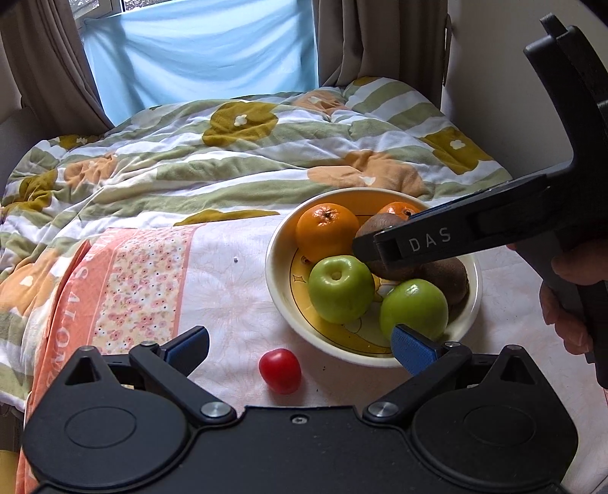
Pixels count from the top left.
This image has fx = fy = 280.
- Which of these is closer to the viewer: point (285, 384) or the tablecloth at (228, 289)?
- Point (285, 384)
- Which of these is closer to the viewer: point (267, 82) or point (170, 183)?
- Point (170, 183)
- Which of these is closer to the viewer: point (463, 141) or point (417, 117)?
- Point (463, 141)
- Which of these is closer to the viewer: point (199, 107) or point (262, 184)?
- Point (262, 184)
